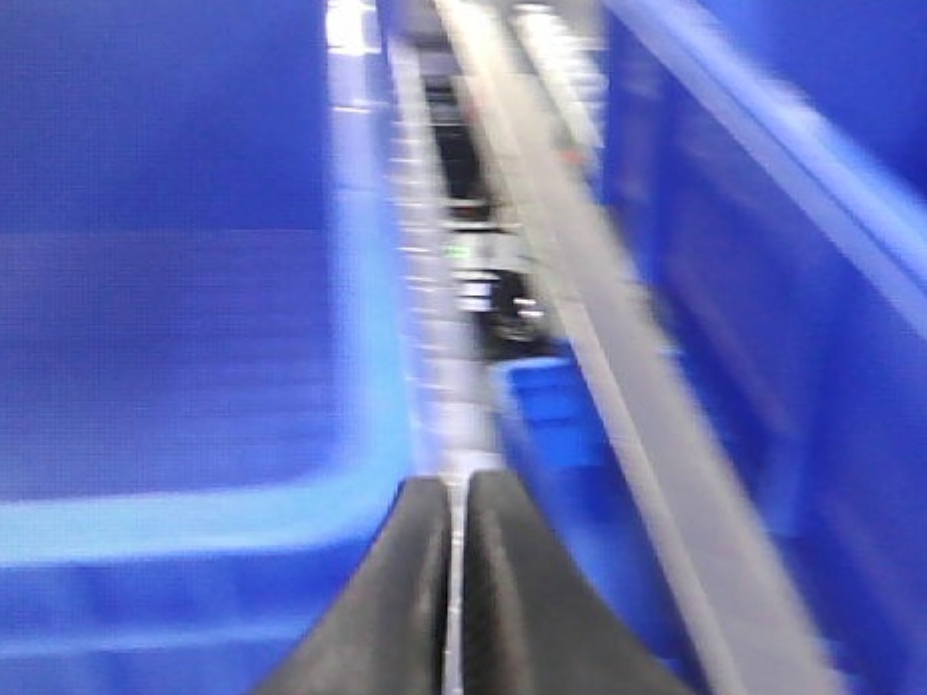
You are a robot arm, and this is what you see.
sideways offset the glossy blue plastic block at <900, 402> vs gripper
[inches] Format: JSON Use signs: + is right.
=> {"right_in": 5.1}
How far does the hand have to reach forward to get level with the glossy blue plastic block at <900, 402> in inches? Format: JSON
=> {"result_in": 6.2}
